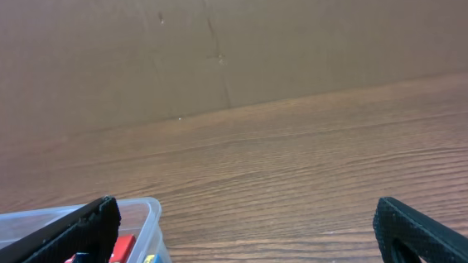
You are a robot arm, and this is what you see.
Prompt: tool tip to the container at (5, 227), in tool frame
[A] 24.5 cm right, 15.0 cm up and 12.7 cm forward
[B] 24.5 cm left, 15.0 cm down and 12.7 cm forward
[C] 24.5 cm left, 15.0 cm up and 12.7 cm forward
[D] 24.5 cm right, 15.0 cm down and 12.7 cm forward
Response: B

